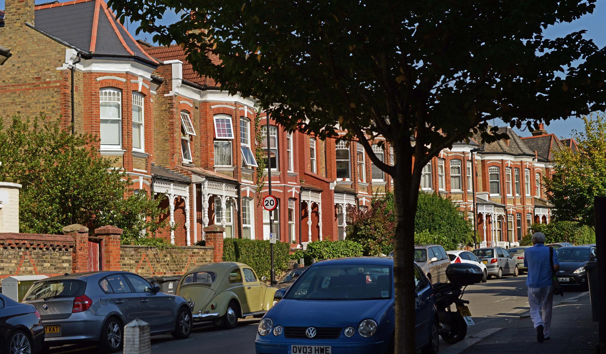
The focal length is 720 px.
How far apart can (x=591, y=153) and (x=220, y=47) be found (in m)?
30.1

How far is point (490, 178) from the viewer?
6391 centimetres

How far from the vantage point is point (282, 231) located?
123 feet

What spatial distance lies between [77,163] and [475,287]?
16602 millimetres

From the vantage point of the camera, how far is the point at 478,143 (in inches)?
2490

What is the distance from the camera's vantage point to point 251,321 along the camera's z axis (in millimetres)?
18922

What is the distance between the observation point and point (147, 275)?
22.9 m

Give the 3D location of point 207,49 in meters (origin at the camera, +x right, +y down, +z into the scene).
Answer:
(-1.19, -1.59, 8.91)

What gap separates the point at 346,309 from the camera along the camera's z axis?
8.73 metres

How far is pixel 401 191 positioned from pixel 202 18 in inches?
127

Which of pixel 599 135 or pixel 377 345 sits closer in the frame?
pixel 377 345

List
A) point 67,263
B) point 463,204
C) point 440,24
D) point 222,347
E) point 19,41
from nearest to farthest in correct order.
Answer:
point 440,24, point 222,347, point 67,263, point 19,41, point 463,204

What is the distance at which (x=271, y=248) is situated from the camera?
3050 centimetres

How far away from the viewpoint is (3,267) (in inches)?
651

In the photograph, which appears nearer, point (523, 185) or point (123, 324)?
point (123, 324)

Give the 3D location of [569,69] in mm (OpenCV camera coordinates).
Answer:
(2846, -1149, 7641)

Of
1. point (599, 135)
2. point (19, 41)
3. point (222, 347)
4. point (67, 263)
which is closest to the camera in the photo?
point (222, 347)

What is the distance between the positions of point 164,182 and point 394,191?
73.6 feet

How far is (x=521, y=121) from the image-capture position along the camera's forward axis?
7941 millimetres

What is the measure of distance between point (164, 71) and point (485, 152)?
37.9m

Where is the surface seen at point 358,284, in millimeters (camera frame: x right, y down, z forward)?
(746, 1431, 9547)

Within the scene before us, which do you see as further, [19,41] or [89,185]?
[19,41]

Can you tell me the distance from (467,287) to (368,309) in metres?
23.2
